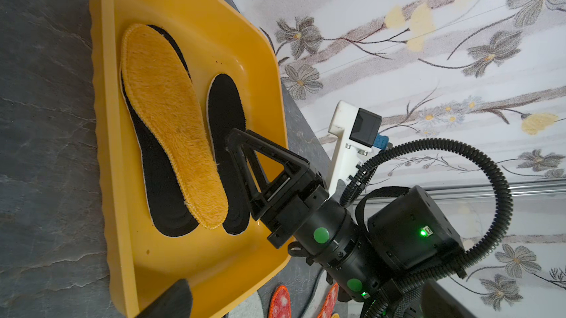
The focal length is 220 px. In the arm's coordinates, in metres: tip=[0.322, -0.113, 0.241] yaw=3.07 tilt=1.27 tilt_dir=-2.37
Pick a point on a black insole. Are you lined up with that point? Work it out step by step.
Black insole: at (226, 116)
Going straight down, the gripper lands at: (65, 270)
Error right in the picture ≈ 0.123 m
Error up in the picture ≈ 0.196 m
Picture right, in the arm's axes = (cos(yaw), sin(yaw)) = (cos(3.07), sin(3.07)) = (-0.997, 0.072)
Picture up, in the arm's axes = (-sin(yaw), cos(yaw)) = (-0.072, -0.997)
Move = error right × picture right + error up × picture up = 0.123 × (-0.997, 0.072) + 0.196 × (-0.072, -0.997) = (-0.137, -0.187) m
Target = tip + move = (0.322, -0.113) + (-0.137, -0.187) = (0.185, -0.300) m
Length of the move = √((-0.137)² + (-0.187)²) = 0.232 m
Lined up (within 0.02 m)? 0.232 ≥ 0.02, so no
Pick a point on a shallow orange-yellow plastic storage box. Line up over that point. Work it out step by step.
Shallow orange-yellow plastic storage box: at (226, 264)
Going straight down, the gripper lands at: (65, 270)
Error right in the picture ≈ 0.167 m
Error up in the picture ≈ -0.005 m (as if seen from straight overhead; perspective puts the point's pixel above the landing spot)
Picture right, in the arm's axes = (cos(yaw), sin(yaw)) = (cos(3.07), sin(3.07)) = (-0.997, 0.072)
Picture up, in the arm's axes = (-sin(yaw), cos(yaw)) = (-0.072, -0.997)
Move = error right × picture right + error up × picture up = 0.167 × (-0.997, 0.072) + (-0.005) × (-0.072, -0.997) = (-0.166, 0.017) m
Target = tip + move = (0.322, -0.113) + (-0.166, 0.017) = (0.156, -0.096) m
Length of the move = √((-0.166)² + 0.017²) = 0.167 m
Lined up before moving (within 0.02 m)? 0.167 ≥ 0.02, so no
